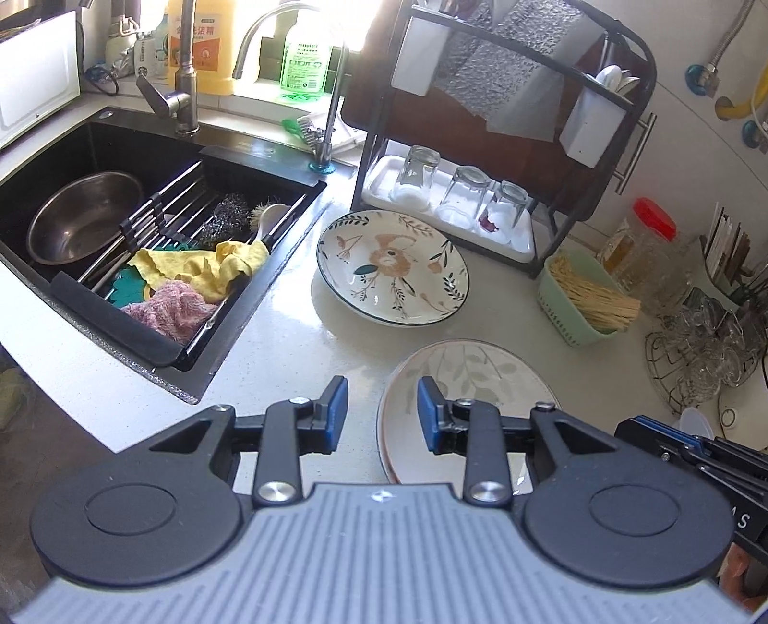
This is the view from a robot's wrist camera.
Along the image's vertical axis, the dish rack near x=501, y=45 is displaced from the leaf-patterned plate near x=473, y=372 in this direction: up.
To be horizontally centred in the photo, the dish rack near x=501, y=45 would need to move left.
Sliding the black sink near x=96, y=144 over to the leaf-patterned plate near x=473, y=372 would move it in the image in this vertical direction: down.
